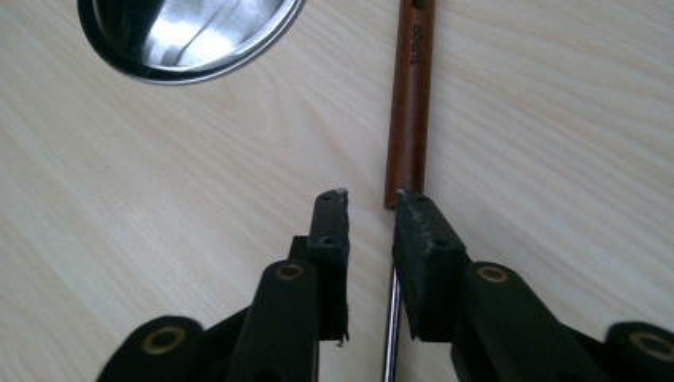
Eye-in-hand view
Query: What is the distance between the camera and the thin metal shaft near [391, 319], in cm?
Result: roughly 15.1 centimeters
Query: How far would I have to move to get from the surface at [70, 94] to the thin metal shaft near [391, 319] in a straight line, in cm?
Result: roughly 21.8 centimeters
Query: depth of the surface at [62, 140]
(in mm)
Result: roughly 195 millimeters
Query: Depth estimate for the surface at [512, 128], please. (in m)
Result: roughly 0.168 meters
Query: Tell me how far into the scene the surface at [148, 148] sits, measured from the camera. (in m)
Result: roughly 0.188 meters
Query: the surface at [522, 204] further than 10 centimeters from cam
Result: yes
